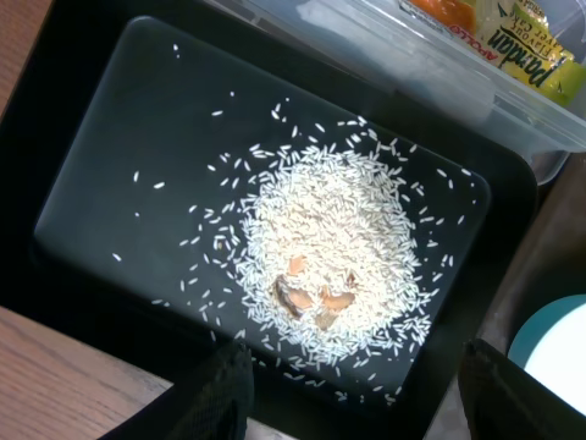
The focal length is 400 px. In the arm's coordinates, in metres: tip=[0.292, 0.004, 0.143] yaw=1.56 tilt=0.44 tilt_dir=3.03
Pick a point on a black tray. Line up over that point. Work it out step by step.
Black tray: at (68, 300)
Where the gripper would land: (338, 272)
Gap right in the image ≈ -0.160 m
Gap up in the image ≈ -0.017 m
Image right, in the arm's axes = (cos(yaw), sin(yaw)) = (cos(1.56), sin(1.56)) = (0.011, 1.000)
Image up, in the arm's axes = (-sin(yaw), cos(yaw)) = (-1.000, 0.011)
Move = gap right × image right + gap up × image up = -0.160 × (0.011, 1.000) + (-0.017) × (-1.000, 0.011) = (0.015, -0.160) m
Goal = tip + move = (0.292, 0.004) + (0.015, -0.160) = (0.307, -0.156) m
Distance to move = √(0.015² + (-0.160)²) = 0.161 m
Lined up before moving (within 0.02 m)? 0.161 ≥ 0.02, so no
